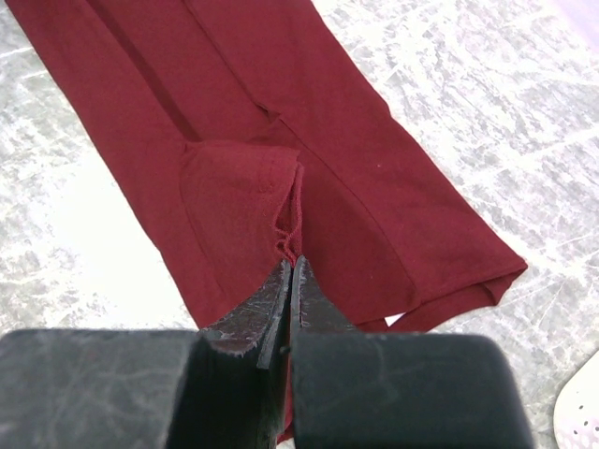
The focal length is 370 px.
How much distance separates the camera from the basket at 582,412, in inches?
~13.3in
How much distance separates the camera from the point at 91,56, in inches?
~14.4in
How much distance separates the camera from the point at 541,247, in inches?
~14.4in
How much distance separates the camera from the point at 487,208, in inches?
~14.5in
